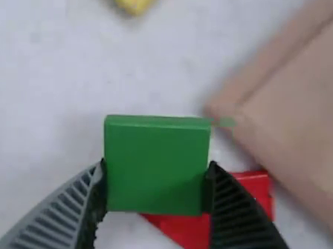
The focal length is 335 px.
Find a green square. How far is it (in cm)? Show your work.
Position in the image: (156, 152)
Edges: (106, 163), (205, 167)
Apparent size = sqrt((205 - 106)^2 + (167 - 163)^2) = 99 px
Real size: about 3.5 cm
Distance from the camera = focal length * real size / apparent size = 335 * 3.5 / 99 = 11.8 cm
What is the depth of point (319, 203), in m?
0.147
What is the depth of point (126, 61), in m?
0.152
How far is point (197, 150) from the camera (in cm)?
11.3
